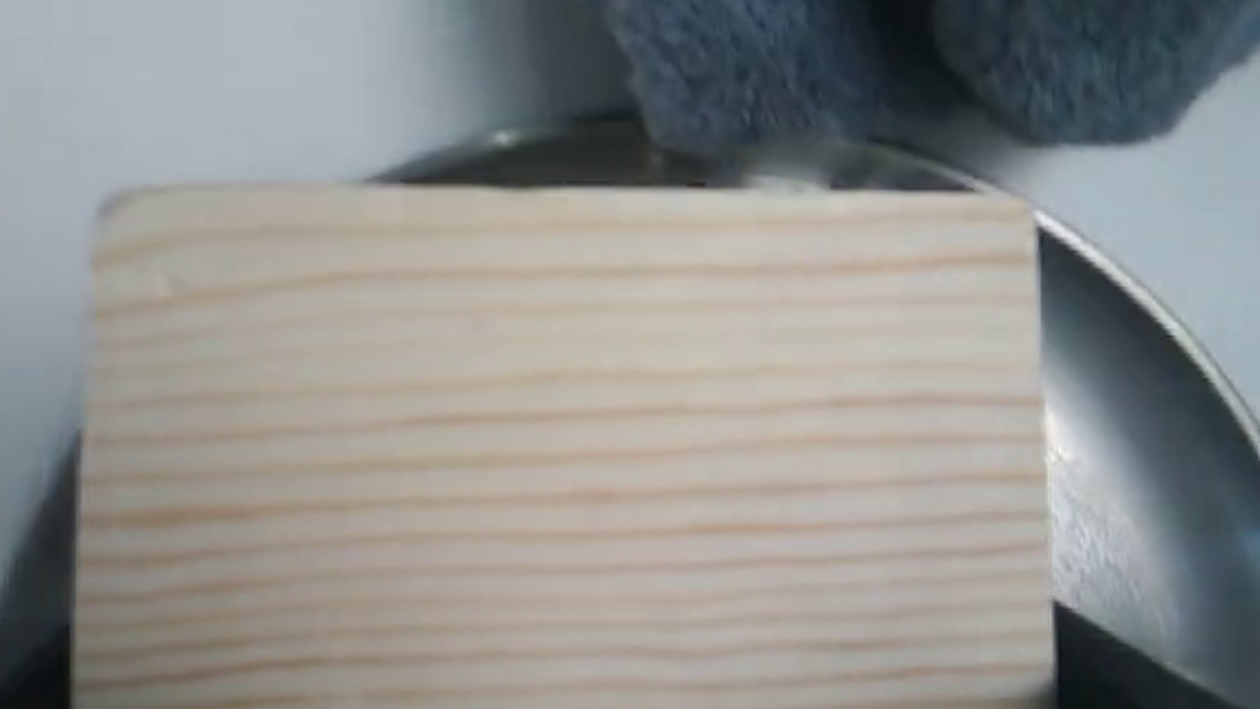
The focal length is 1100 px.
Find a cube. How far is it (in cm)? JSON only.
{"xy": [567, 587], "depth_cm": 8.0}
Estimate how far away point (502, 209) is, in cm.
8.2
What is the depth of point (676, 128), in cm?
19.1
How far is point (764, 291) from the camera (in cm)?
8.3
